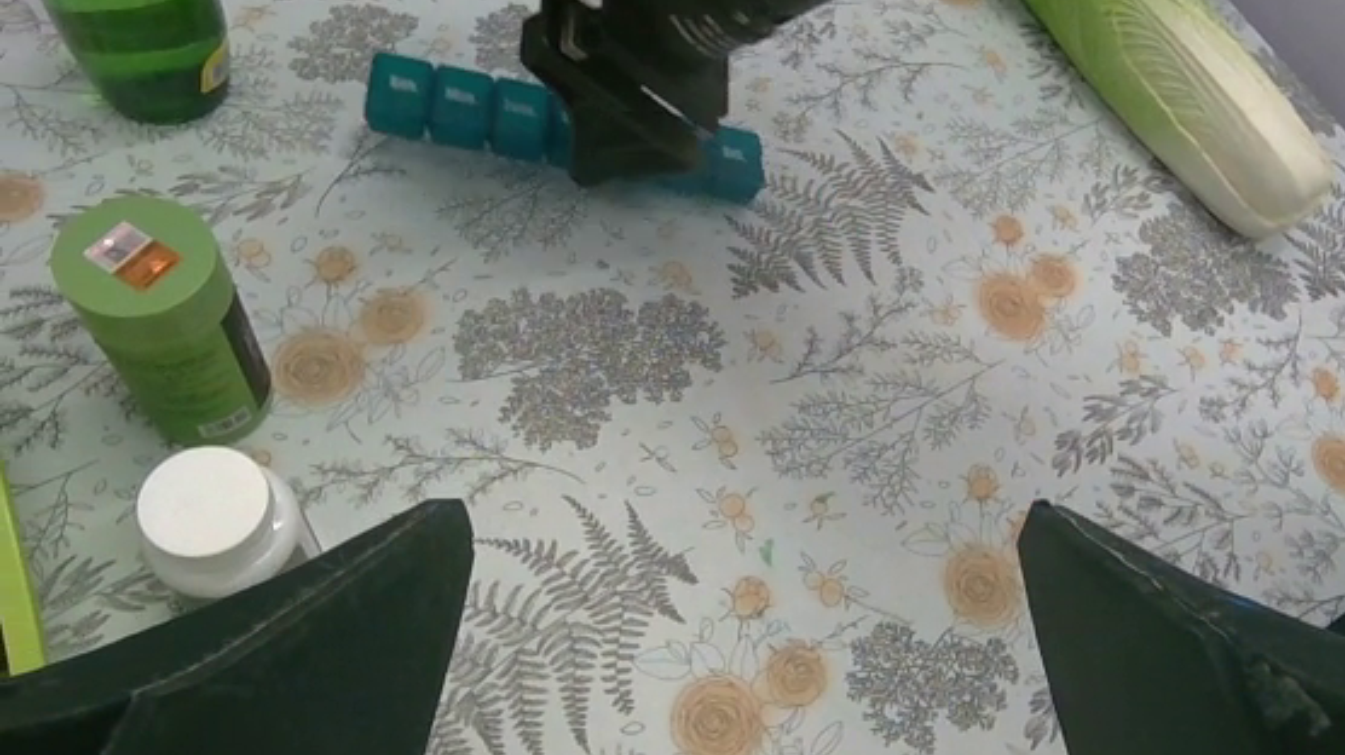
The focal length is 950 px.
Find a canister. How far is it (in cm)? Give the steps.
Pixel: (158, 318)
Opposite edges: (109, 360), (231, 277)
Span in pixels = √((231 − 109)² + (360 − 277)²) = 148 px
Real span ≈ 5.2 cm
Distance = focal length × real span ÷ span in pixels = 950 × 5.2 ÷ 148 = 33.4 cm
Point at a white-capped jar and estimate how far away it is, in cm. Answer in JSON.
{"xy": [221, 523], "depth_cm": 30.3}
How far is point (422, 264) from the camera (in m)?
0.460
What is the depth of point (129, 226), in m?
0.319
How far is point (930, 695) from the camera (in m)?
0.428
